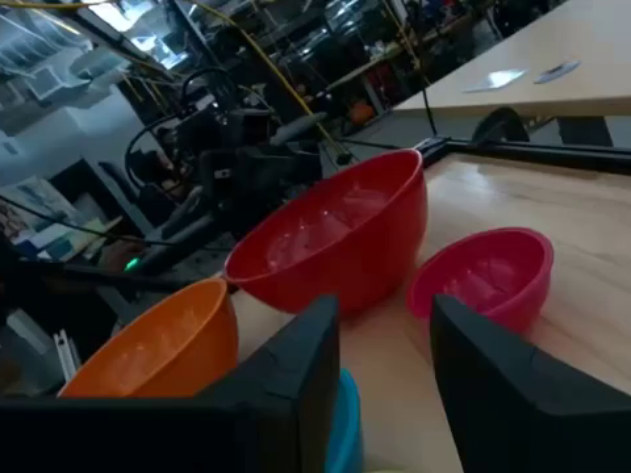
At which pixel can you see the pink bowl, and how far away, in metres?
[483,276], 0.347 metres

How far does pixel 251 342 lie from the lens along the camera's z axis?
53.6 cm

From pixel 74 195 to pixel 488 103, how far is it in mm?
4100

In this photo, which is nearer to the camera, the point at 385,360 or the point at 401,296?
the point at 385,360

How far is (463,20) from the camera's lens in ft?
11.484

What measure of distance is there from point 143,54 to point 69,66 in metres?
0.605

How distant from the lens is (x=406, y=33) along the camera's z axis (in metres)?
3.623

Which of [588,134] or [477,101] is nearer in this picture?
[588,134]

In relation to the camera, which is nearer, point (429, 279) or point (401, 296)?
point (429, 279)

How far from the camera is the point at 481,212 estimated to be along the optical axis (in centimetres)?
49.5

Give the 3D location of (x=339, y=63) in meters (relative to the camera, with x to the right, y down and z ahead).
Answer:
(0.240, -1.662, 4.097)

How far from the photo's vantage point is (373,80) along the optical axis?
386.1 centimetres

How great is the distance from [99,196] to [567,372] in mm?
4497

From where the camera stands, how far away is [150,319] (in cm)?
58.0

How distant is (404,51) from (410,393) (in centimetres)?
389.9

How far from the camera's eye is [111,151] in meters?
4.121

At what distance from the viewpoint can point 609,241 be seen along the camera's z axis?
1.094 ft

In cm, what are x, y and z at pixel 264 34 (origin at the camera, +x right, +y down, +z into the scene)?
(-46.6, -188.3, 401.1)
